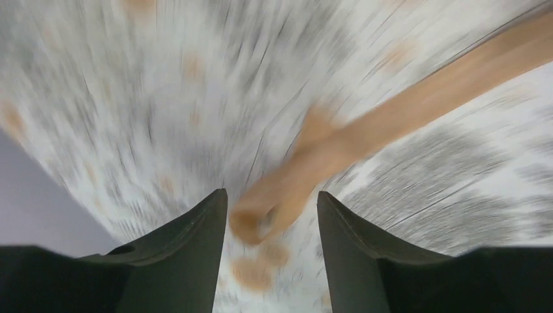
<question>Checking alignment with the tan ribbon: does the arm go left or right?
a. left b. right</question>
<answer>b. right</answer>
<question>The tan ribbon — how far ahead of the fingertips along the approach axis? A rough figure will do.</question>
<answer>2 inches</answer>
